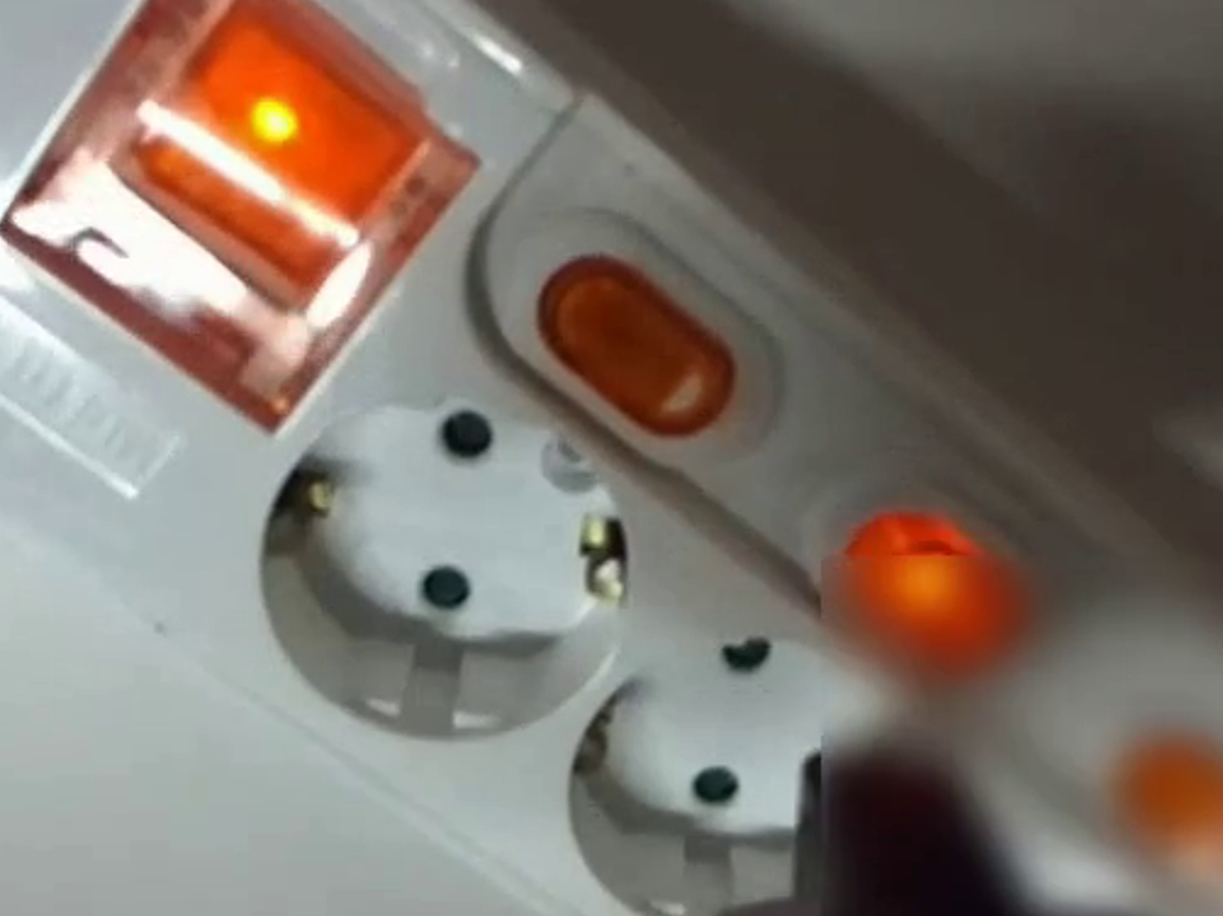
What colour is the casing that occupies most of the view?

The casing is white.

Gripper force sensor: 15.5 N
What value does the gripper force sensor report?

The gripper force sensor reports 15.5 N.

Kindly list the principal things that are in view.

Power strip, square switch, oval switches, round sockets, dark blurred shape

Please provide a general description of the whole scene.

The photo shows a close view of a power strip running diagonally across the frame, with a large illuminated square switch at the upper left and smaller oval switches along one side. Two round sockets are visible, both without plugs. The lower right area is blurred and includes a dark shape that cannot be clearly identified.

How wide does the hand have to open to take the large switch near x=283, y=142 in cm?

Close to 3.3 cm.

